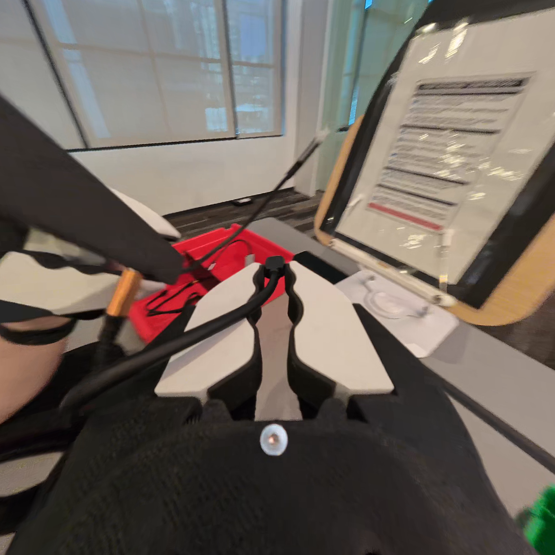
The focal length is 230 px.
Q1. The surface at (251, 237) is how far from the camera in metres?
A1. 0.556

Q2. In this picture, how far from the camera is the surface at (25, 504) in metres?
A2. 0.244

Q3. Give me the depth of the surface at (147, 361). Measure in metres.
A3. 0.068

